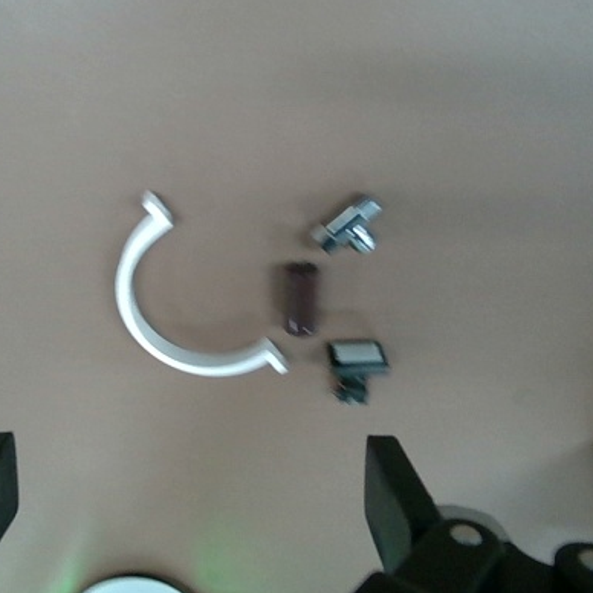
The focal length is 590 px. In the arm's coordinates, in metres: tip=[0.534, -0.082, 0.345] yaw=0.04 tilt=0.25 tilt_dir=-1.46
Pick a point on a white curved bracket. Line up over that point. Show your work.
White curved bracket: at (158, 343)
Going straight down, the gripper lands at: (205, 181)
Gap right in the picture ≈ -0.049 m
Gap up in the picture ≈ -0.145 m
Picture right, in the arm's axes = (cos(yaw), sin(yaw)) = (cos(0.04), sin(0.04)) = (0.999, 0.040)
Picture up, in the arm's axes = (-sin(yaw), cos(yaw)) = (-0.040, 0.999)
Move = gap right × picture right + gap up × picture up = -0.049 × (0.999, 0.040) + (-0.145) × (-0.040, 0.999) = (-0.043, -0.147) m
Target = tip + move = (0.534, -0.082) + (-0.043, -0.147) = (0.491, -0.229) m
Length of the move = √((-0.043)² + (-0.147)²) = 0.153 m
Lined up before the move (within 0.02 m)? 0.153 ≥ 0.02, so no
